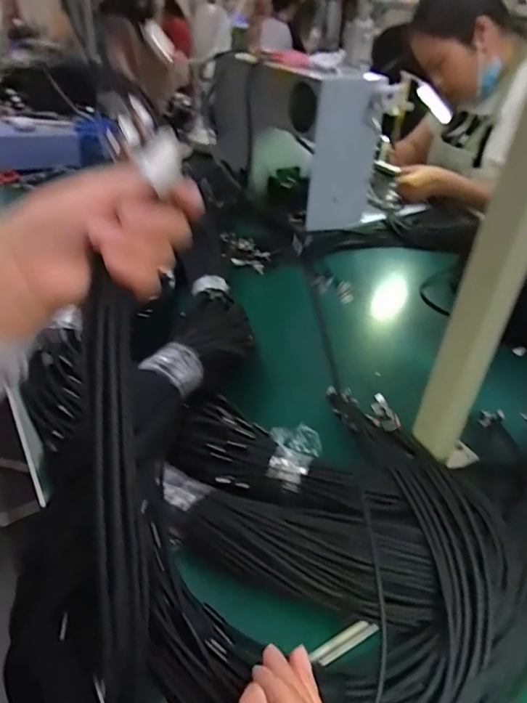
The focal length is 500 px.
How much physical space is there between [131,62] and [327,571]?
3.675 ft

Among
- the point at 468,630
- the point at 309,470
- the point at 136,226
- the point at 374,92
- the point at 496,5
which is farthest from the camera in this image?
the point at 496,5

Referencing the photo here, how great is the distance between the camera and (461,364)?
41.0cm

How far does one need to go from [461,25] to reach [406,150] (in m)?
0.342

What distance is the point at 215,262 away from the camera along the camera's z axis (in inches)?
33.89

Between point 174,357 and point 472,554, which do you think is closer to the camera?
point 472,554

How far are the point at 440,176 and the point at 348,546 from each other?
3.154 ft

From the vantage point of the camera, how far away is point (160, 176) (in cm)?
27.5

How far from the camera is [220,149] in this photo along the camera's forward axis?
1222mm

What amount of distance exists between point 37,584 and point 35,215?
0.823 feet

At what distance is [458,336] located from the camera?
1.309 ft

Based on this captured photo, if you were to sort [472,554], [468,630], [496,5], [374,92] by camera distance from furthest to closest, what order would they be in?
[496,5]
[374,92]
[472,554]
[468,630]

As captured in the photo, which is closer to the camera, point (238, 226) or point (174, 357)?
point (174, 357)

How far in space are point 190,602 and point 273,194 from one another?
0.872 m

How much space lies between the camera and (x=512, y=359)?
698 mm

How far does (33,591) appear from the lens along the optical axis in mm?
345

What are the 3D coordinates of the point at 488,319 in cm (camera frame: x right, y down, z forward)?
(17.4, -2.5, 38.3)

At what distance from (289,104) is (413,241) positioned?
0.360 meters

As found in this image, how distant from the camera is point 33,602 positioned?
0.342 metres

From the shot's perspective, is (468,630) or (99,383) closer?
(99,383)

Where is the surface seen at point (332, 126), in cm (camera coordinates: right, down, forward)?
(12.5, -40.4, 89.2)

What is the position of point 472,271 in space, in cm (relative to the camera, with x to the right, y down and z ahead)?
(15.5, -6.0, 36.8)

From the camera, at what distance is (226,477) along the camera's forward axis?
44.3cm
